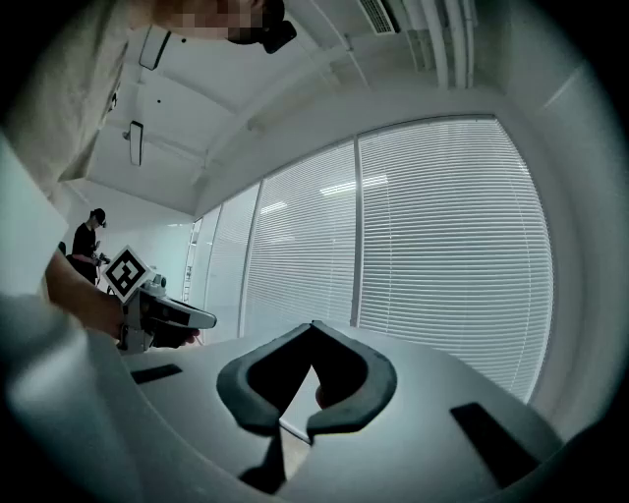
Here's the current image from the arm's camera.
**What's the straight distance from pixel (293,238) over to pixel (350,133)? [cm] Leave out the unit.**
99.5

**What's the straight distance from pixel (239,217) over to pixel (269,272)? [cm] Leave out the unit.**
99.8

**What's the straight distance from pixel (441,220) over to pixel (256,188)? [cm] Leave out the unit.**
185.3

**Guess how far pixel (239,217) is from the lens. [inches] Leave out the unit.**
69.5

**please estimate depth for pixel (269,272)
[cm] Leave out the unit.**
122.8

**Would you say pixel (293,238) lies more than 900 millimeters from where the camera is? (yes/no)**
Yes

